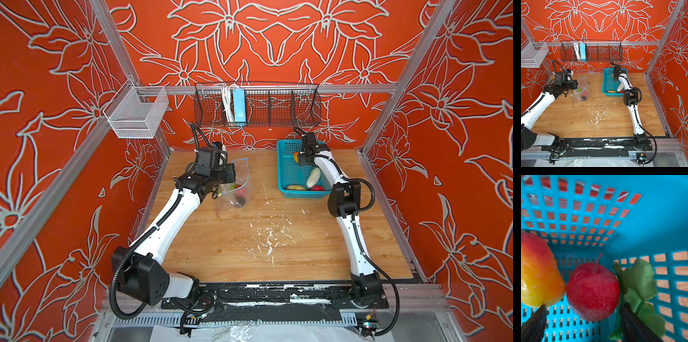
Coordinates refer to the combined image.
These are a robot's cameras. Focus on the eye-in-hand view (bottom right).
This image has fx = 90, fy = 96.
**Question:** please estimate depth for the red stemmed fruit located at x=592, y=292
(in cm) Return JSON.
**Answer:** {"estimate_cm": 8.5}

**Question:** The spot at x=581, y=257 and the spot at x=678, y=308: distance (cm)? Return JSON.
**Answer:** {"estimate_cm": 10.7}

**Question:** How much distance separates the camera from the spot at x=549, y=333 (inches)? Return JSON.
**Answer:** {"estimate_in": 4.3}

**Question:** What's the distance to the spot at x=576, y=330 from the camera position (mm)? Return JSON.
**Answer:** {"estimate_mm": 124}

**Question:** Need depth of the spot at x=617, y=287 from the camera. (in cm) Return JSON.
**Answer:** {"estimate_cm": 9.7}

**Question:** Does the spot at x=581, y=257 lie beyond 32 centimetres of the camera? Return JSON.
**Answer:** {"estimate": false}

